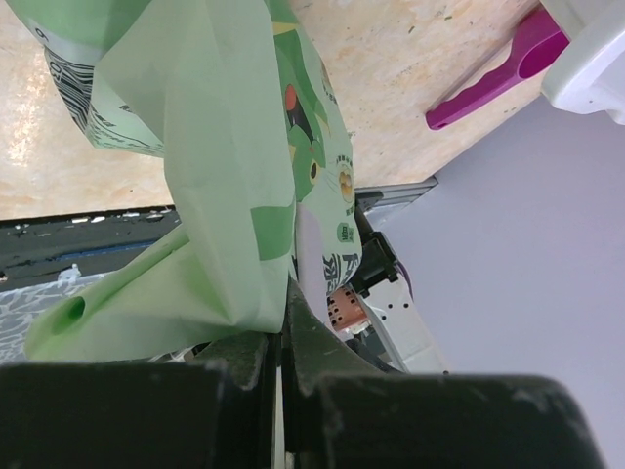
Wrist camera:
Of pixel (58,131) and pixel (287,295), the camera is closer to pixel (287,295).
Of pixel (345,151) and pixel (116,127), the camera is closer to pixel (116,127).
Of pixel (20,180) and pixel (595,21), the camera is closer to pixel (595,21).
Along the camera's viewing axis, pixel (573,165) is 29.9 inches out.
